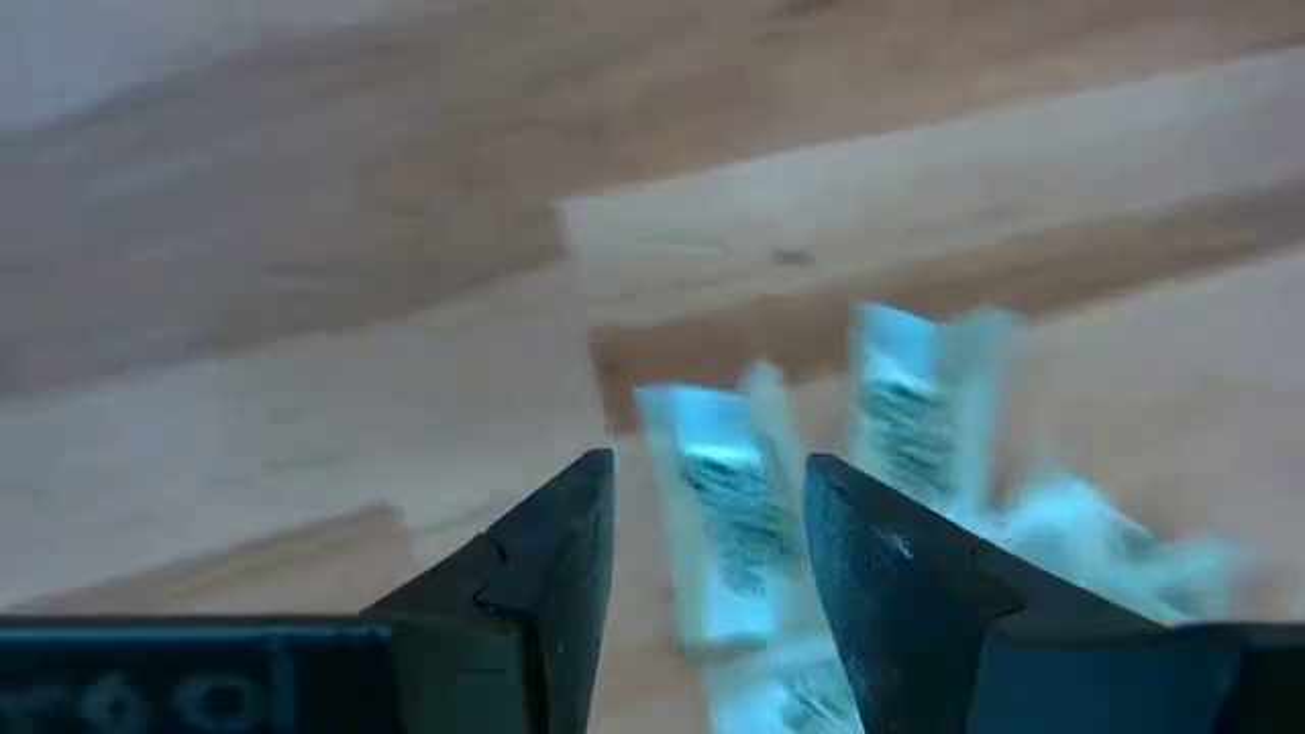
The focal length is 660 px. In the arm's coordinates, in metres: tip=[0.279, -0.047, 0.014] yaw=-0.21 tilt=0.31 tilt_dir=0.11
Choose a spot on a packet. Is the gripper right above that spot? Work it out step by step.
Packet: pixel (926, 370)
Where the gripper would land: (683, 449)
Gap right in the picture ≈ 0.050 m
Gap up in the picture ≈ 0.013 m
Picture right, in the arm's axes = (cos(yaw), sin(yaw)) = (cos(-0.21), sin(-0.21)) = (0.978, -0.208)
Picture up, in the arm's axes = (-sin(yaw), cos(yaw)) = (0.208, 0.978)
Move = gap right × picture right + gap up × picture up = 0.050 × (0.978, -0.208) + 0.013 × (0.208, 0.978) = (0.052, 0.002) m
Goal = tip + move = (0.279, -0.047) + (0.052, 0.002) = (0.331, -0.045) m
Distance to move = √(0.052² + 0.002²) = 0.052 m
Lined up (within 0.02 m)? 0.052 ≥ 0.02, so no
